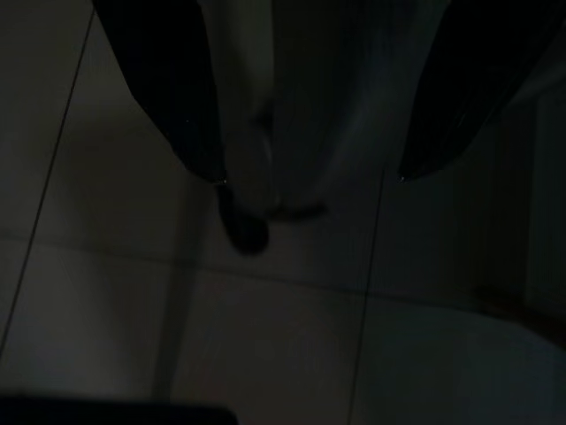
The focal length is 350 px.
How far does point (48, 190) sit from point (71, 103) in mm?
162

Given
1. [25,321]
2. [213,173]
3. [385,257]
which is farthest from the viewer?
[385,257]

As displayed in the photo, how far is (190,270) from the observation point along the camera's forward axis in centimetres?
62.1

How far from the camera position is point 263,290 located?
642mm

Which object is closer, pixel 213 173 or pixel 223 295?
pixel 213 173

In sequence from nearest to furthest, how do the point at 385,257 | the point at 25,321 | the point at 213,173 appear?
the point at 213,173
the point at 25,321
the point at 385,257

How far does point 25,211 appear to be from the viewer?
58.2cm

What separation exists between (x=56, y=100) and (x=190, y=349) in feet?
1.640

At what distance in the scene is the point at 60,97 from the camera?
61.4 cm

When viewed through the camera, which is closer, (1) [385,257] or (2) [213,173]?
(2) [213,173]

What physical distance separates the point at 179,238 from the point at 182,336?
17.2cm

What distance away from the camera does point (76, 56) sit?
24.72 inches

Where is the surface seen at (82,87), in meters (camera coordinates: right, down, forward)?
(-0.361, -0.235, 0.624)

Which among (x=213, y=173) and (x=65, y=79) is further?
(x=65, y=79)

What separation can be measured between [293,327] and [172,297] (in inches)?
8.83

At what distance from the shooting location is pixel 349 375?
662mm

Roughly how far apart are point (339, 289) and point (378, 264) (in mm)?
96

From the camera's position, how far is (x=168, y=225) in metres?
0.622

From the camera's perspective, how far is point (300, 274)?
65.8 cm

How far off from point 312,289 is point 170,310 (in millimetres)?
260

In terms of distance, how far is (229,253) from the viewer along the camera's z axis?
2.088 ft

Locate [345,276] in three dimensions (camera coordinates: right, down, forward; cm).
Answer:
(12.2, 11.5, 67.7)

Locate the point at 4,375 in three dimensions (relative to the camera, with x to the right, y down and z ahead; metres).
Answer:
(-0.439, 0.251, 0.545)
